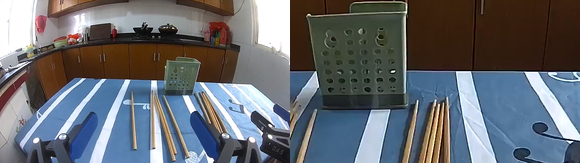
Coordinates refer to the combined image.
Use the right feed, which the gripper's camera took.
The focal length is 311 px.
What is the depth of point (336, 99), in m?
0.450
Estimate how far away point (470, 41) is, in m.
1.642
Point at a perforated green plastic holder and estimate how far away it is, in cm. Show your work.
Pixel: (359, 63)
Opposite edges: (313, 57), (406, 55)
Apparent size = sqrt((406 - 313)^2 + (57 - 55)^2) = 93 px
True size ≈ 13.2 cm
Distance = focal length * true size / apparent size = 311 * 13.2 / 93 = 44.1 cm
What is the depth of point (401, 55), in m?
0.425
